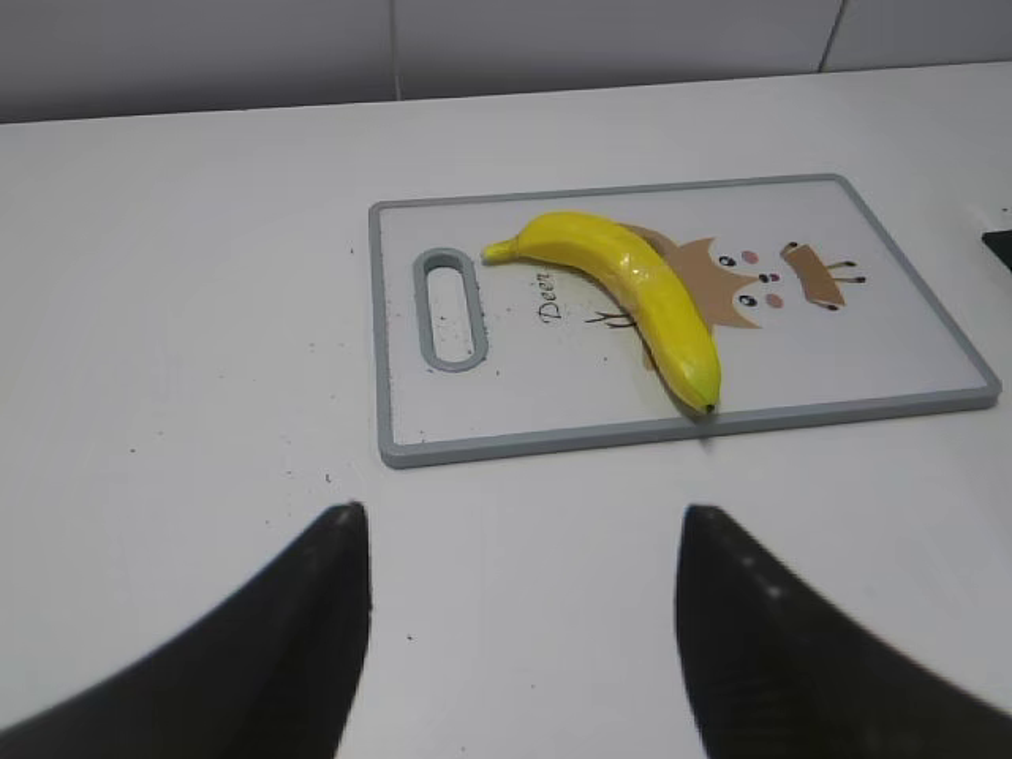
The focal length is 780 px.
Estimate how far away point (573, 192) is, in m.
0.56
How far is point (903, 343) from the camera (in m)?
0.47
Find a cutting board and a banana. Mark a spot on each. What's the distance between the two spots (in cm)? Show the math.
Cutting board: at (511, 359), depth ≈ 45.1 cm
Banana: at (589, 244), depth ≈ 48.1 cm
Difference across the image ≈ 8.6 cm
Depth difference = 48.1 - 45.1 = 3.0 cm
Total distance = sqrt(difference across the image^2 + depth difference^2) = sqrt(8.6^2 + 3.0^2) = 9.1 cm
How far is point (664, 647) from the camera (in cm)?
34.6
